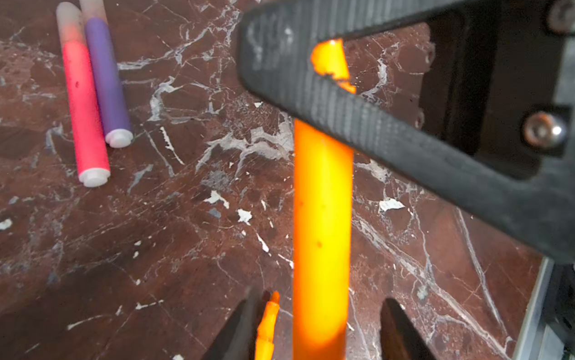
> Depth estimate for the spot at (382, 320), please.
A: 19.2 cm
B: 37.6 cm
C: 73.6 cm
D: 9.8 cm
D: 9.8 cm
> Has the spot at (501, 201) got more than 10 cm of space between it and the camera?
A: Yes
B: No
B: No
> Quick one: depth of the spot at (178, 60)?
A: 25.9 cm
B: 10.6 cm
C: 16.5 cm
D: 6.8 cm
A: 25.9 cm
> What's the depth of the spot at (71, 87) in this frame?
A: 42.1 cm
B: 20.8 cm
B: 20.8 cm
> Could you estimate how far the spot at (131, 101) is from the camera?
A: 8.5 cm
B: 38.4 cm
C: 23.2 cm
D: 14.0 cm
C: 23.2 cm
